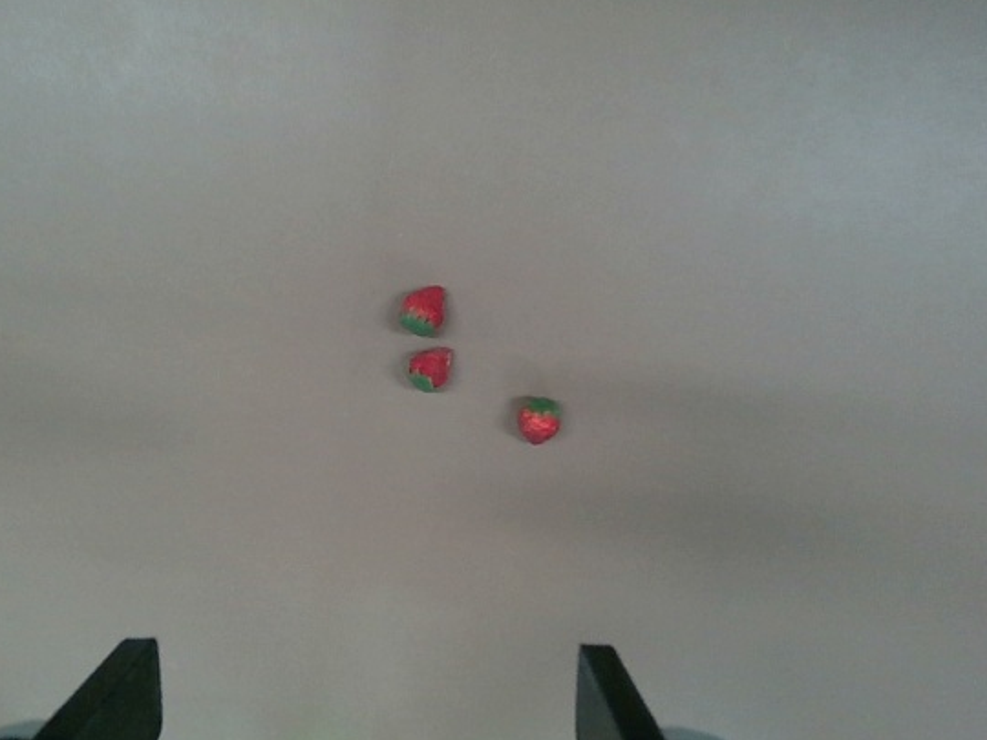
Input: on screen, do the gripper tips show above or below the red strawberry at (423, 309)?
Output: Below
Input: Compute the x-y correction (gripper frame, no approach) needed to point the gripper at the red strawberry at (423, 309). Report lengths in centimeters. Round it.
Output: 2 to the right; 8 up
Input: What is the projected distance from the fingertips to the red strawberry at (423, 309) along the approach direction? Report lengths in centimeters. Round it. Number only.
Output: 35
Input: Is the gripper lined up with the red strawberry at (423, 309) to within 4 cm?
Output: Nope
